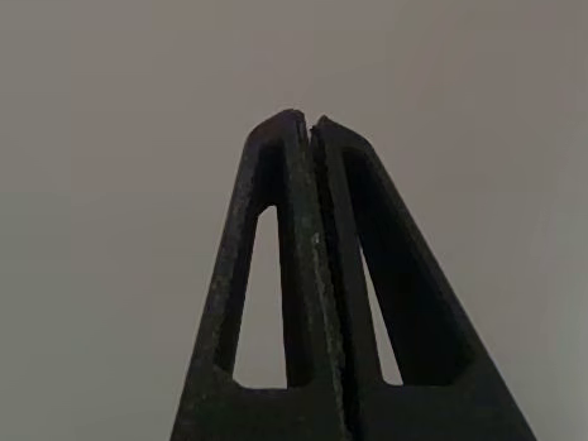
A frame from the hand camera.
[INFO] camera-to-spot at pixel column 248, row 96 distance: 50 centimeters.
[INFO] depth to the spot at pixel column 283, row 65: 49 centimeters.
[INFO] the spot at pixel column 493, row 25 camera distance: 50 centimeters.
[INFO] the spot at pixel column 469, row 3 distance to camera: 49 centimeters.
